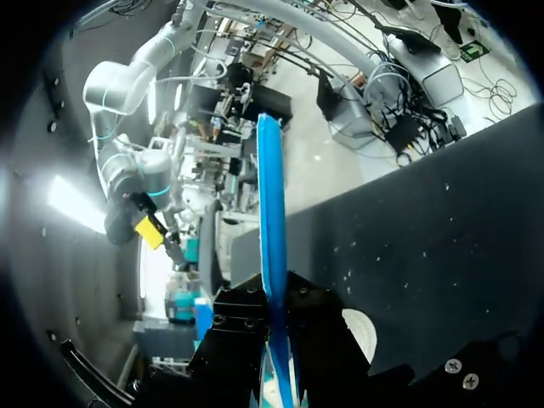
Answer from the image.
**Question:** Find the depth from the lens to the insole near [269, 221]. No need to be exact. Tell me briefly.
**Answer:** Depth: 8cm.

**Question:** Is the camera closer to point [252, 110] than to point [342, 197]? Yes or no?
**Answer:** No

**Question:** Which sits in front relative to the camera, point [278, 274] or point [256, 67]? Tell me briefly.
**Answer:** point [278, 274]

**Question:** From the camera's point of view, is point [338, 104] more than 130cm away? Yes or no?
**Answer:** No

